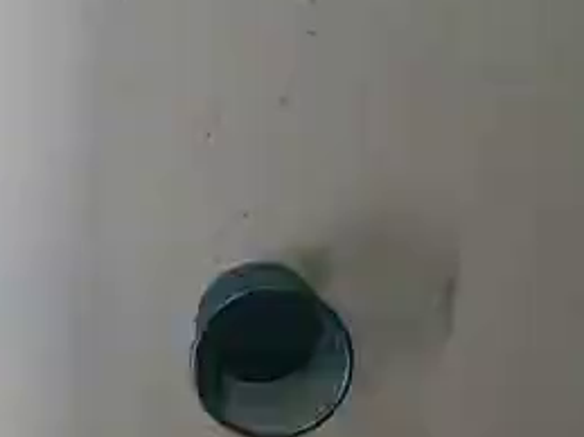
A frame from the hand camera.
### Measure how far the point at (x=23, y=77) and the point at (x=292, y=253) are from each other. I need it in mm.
approx 204 mm

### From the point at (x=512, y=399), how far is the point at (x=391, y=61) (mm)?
The distance is about 235 mm.

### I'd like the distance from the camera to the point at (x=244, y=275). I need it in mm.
Somewhere near 557 mm.

